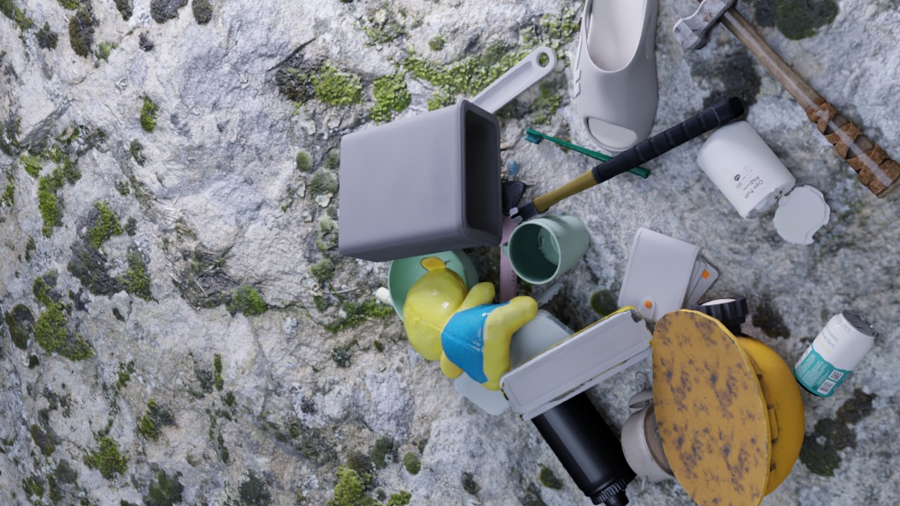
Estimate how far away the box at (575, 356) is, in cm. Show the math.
Opposite edges: (507, 401), (647, 326)
True size ≈ 20.9 cm
Apparent size = √((647 - 507)² + (401 - 326)²) = 159 px
Focal length ≈ 780 px
Depth = focal length × true size / apparent size = 780 × 20.9 / 159 = 102.5 cm
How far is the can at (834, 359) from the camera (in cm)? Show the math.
Opposite edges: (863, 318), (806, 390)
True size ≈ 10.9 cm
Apparent size = √((863 - 806)² + (390 - 318)²) = 92 px
Depth = focal length × true size / apparent size = 780 × 10.9 / 92 = 92.4 cm
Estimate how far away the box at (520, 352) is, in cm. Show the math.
Opposite edges: (471, 403), (567, 326)
True size ≈ 17.9 cm
Apparent size = √((567 - 471)² + (403 - 326)²) = 123 px
Depth = focal length × true size / apparent size = 780 × 17.9 / 123 = 113.5 cm
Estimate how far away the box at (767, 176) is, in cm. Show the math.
Opposite edges: (707, 138), (813, 241)
True size ≈ 17.4 cm
Apparent size = √((813 - 707)² + (241 - 138)²) = 148 px
Depth = focal length × true size / apparent size = 780 × 17.4 / 148 = 91.7 cm
